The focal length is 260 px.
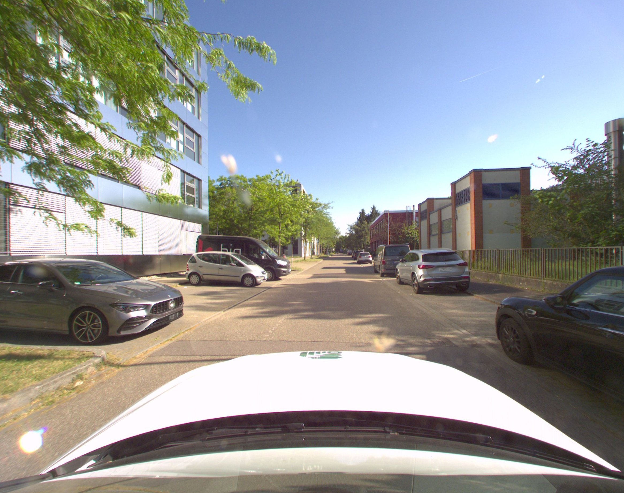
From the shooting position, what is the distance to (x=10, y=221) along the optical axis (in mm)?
8425

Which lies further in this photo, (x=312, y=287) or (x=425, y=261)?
(x=312, y=287)

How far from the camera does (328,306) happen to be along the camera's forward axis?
7.17m

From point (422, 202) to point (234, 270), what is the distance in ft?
69.6

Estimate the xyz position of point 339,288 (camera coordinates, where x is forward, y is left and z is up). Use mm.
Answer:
(10514, -1147, -1711)

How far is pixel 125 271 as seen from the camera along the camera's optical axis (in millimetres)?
6266

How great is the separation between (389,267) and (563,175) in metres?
8.43

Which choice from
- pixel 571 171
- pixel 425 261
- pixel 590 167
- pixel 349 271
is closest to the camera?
pixel 425 261

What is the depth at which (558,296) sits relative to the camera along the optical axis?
2.88 m

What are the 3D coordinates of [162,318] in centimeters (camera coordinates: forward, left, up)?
(534, 306, -146)

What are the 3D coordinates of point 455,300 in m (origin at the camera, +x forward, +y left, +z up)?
(7.76, -4.35, -1.61)

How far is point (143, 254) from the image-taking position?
45.5ft

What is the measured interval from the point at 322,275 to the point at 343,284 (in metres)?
4.74

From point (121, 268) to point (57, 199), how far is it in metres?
6.34

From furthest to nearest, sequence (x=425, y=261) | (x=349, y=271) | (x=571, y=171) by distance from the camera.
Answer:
(x=349, y=271) → (x=571, y=171) → (x=425, y=261)

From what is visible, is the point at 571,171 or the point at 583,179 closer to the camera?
the point at 583,179

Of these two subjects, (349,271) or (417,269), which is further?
(349,271)

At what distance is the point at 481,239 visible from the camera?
15.6m

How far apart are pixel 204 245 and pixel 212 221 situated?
2493cm

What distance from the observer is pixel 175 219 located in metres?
16.6

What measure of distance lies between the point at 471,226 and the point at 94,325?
18.5 meters

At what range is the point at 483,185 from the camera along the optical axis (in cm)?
1580

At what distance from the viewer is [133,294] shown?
476 centimetres
